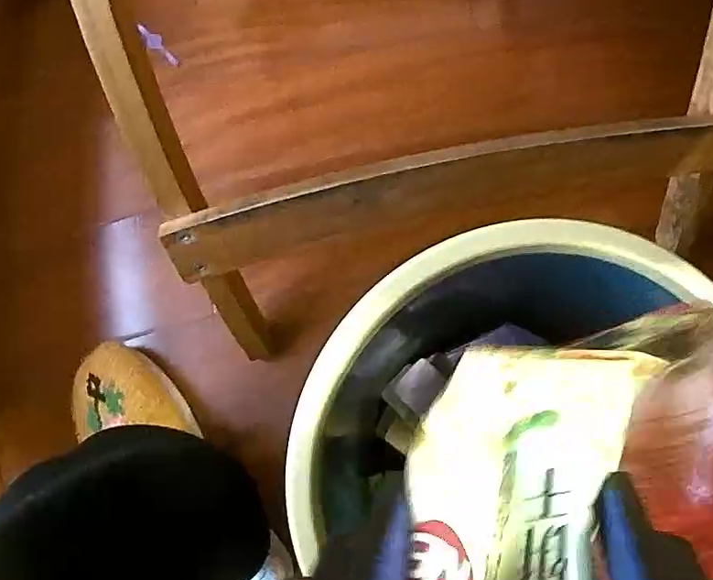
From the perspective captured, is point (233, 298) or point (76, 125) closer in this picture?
point (233, 298)

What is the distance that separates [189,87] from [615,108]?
438 mm

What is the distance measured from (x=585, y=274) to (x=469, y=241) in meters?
0.071

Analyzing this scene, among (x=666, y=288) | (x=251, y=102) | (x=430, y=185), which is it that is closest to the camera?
(x=666, y=288)

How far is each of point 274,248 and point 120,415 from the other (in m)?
0.190

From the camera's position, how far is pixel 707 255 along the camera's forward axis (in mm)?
457

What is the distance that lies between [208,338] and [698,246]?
0.461 metres

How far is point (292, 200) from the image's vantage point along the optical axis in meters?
0.335

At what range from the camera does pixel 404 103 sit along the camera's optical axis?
0.525 meters

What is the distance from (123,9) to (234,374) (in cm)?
31.9

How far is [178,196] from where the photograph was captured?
0.331m

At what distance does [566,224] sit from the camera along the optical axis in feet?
0.761

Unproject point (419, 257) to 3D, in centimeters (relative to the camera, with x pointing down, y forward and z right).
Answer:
(-1.3, 23.2, 2.6)

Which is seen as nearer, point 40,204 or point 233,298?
point 233,298

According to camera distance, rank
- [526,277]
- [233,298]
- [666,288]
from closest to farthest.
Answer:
[666,288]
[526,277]
[233,298]

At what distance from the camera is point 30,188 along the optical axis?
0.546 metres

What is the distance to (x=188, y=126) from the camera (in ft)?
1.773

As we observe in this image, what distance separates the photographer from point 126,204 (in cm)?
53.0

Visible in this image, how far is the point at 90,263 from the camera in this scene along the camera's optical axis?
0.521 meters

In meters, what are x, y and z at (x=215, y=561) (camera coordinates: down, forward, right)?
(0.187, 0.365, -0.111)

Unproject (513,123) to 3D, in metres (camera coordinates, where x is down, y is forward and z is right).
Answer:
(-0.163, 0.514, 0.145)

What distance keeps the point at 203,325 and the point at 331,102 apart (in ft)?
0.787

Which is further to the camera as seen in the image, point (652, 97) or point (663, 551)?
point (652, 97)
